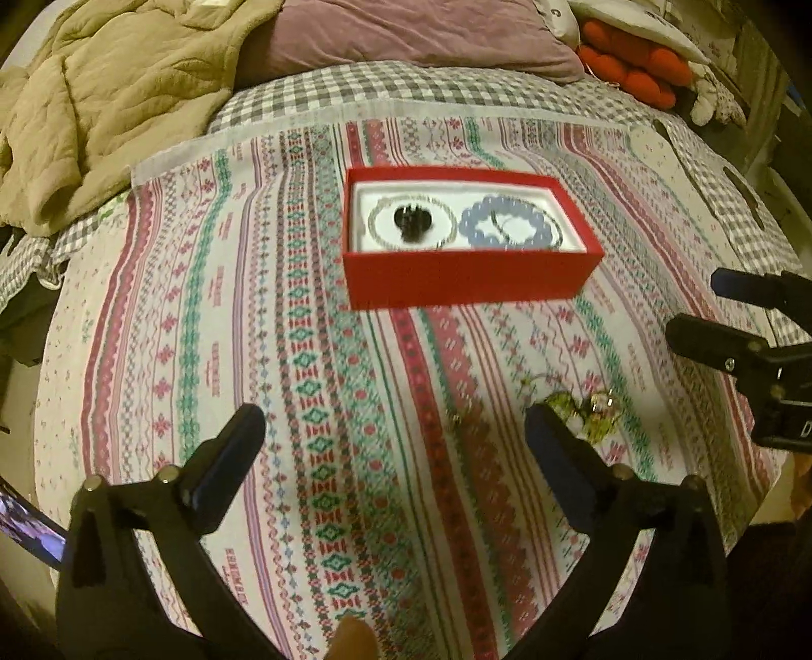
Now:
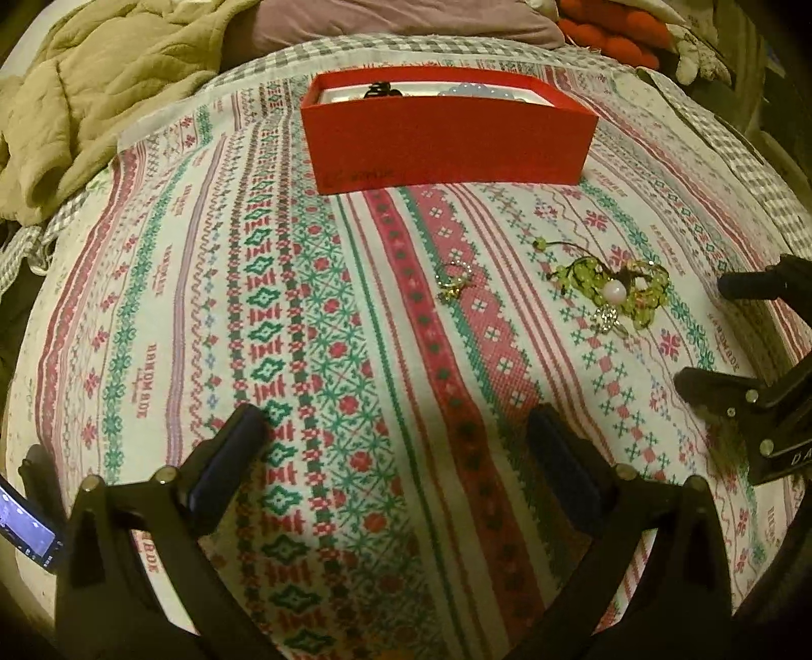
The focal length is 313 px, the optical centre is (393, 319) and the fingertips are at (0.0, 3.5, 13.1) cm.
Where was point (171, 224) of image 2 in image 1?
[211, 315]
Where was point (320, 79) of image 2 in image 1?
[351, 174]
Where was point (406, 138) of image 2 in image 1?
[432, 278]
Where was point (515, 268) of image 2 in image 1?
[504, 402]
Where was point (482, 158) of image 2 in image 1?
[494, 285]
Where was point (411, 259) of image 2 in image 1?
[429, 395]
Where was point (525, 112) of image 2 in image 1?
[537, 258]
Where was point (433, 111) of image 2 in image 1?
[455, 261]
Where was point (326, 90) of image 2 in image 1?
[356, 185]
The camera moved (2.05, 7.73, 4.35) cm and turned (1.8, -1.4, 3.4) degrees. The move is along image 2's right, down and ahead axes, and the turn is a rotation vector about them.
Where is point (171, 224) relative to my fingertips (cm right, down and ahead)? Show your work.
In image 1: (211, 315)
Lens distortion: too large to triangulate
Depth by eye ≈ 16.9 cm
Right of the camera ≈ -15.3 cm
Down from the camera ≈ -6.6 cm
Offset = (right, down, depth) − fingertips = (-15.3, -6.6, 16.9) − (0.0, 3.5, 13.1) = (-15.3, -10.1, 3.8) cm
Between the fingers? no
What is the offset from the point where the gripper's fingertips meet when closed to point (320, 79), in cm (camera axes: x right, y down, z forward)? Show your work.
In image 1: (351, 174)
Lens distortion: too large to triangulate
Depth by eye ≈ 17.8 cm
Right of the camera ≈ -5.4 cm
Down from the camera ≈ -17.9 cm
Offset = (right, down, depth) − fingertips = (-5.4, -17.9, 17.8) − (0.0, 3.5, 13.1) = (-5.4, -21.4, 4.7) cm
Between the fingers? no
